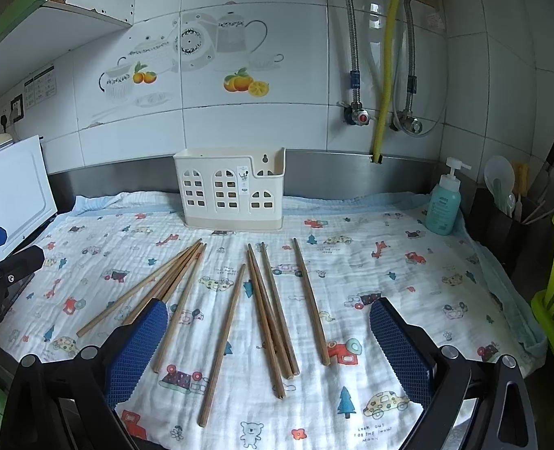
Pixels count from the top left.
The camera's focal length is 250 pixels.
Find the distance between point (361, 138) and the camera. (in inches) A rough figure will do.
approx. 22 inches
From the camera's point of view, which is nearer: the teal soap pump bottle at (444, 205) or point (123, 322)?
point (123, 322)
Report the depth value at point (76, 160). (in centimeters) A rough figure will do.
approx. 53 centimeters
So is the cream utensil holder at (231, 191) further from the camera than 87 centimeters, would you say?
no
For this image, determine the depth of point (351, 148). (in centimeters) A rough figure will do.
approx. 56 centimeters
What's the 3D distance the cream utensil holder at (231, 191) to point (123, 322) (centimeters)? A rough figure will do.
approx. 27 centimeters
